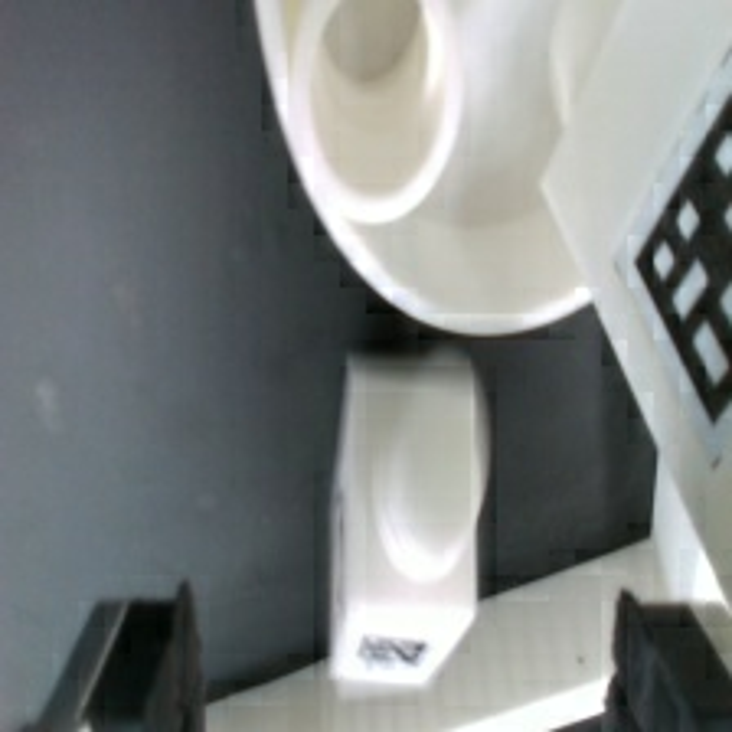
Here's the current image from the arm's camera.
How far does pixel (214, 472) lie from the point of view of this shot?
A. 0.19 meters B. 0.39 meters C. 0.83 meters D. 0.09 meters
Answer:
A
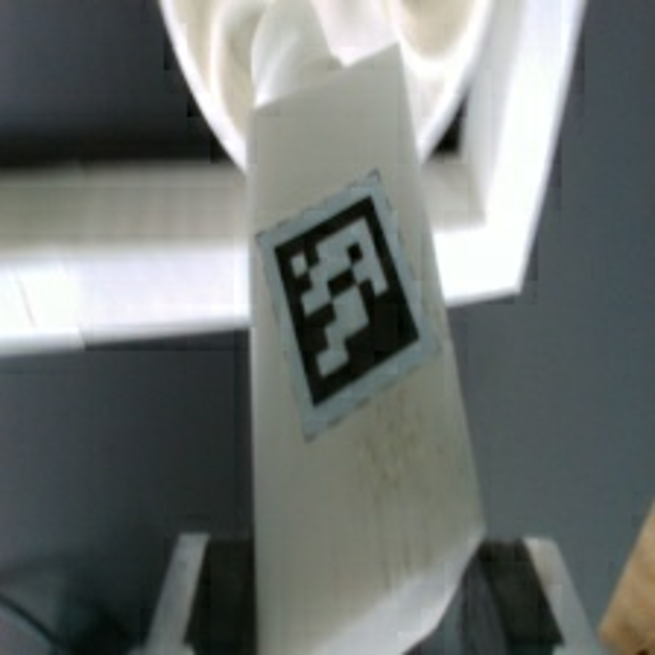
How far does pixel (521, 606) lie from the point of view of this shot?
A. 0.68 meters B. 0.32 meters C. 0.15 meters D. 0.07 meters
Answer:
D
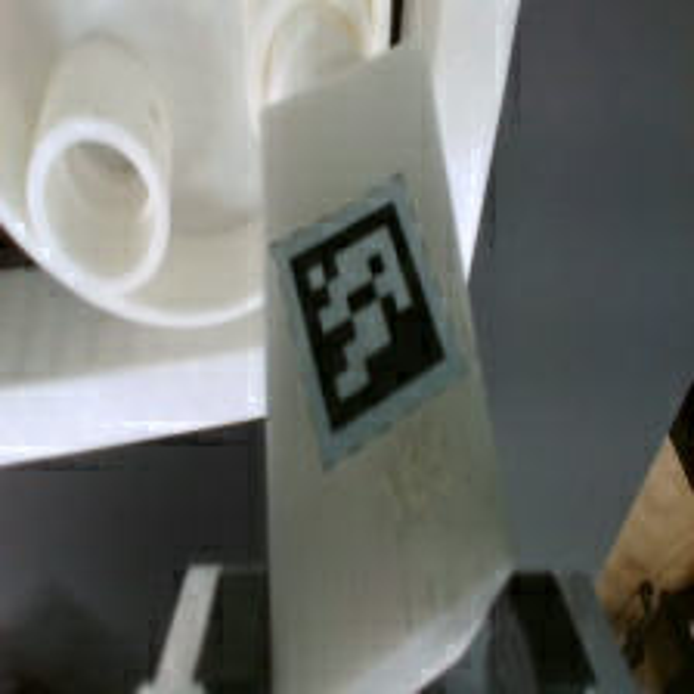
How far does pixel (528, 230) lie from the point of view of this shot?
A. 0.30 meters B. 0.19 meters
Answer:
B
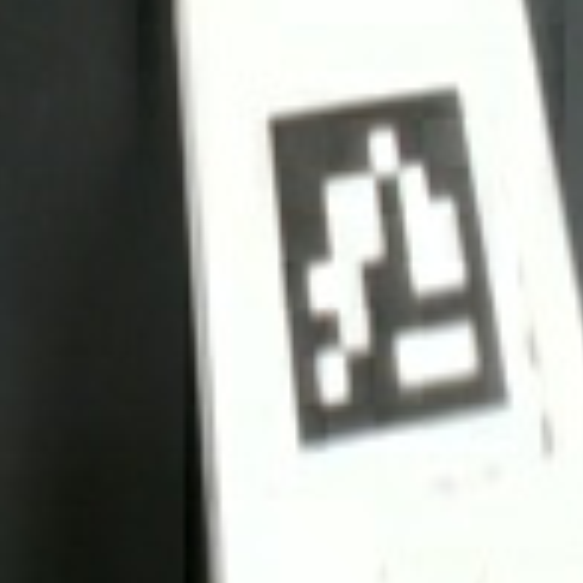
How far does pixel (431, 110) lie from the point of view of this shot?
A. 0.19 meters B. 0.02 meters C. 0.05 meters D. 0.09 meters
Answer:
D
